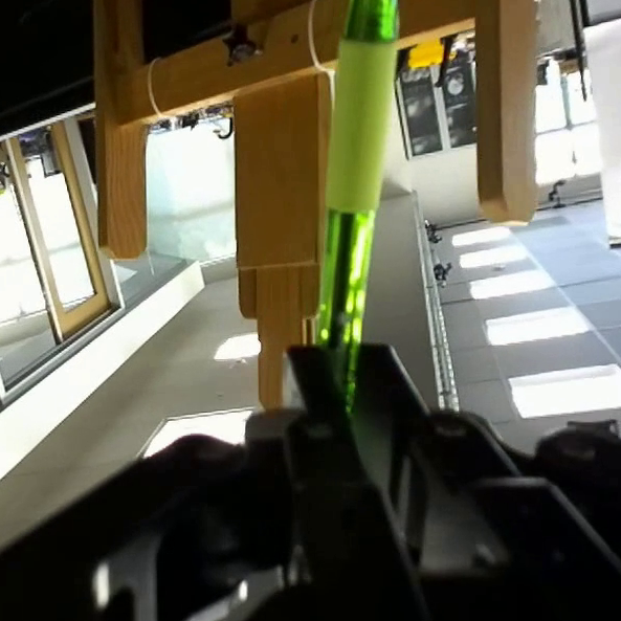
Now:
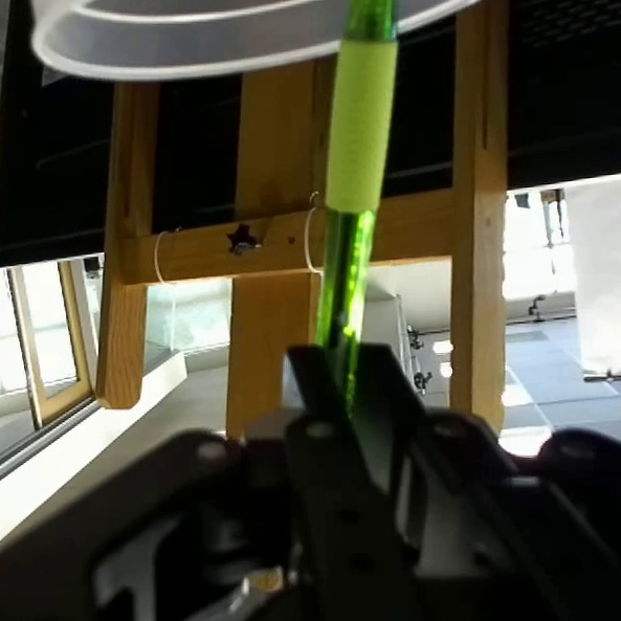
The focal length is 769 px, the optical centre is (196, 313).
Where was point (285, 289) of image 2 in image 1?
[290, 97]
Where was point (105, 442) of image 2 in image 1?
[126, 354]
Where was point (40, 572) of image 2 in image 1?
on the gripper
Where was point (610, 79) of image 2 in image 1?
out of view
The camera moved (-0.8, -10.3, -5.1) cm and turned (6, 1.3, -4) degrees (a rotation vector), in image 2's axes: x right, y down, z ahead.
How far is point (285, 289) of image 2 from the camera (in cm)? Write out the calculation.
Match in image 1: (290, 97)
Lens distortion: small
Without the rotation = (290, 97) rotated by (-6, -1.3, 4) degrees = (282, 188)
Disparity in y = 188 - 289 = -101 px
Pixels from centre = 188 - 313 = -125 px
Depth = (focal length × move down - pixels from centre × move ahead) / disparity = (769 × (-10.3) - (-125) × (-5.1)) / (-101) = (-7920.7 - 637.5) / (-101) = -8558.2 / (-101) = 84.7 cm
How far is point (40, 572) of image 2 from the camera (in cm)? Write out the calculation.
Match in image 1: it moves with the camera, so can't triangulate
Estimated depth ≈ 9.3 cm
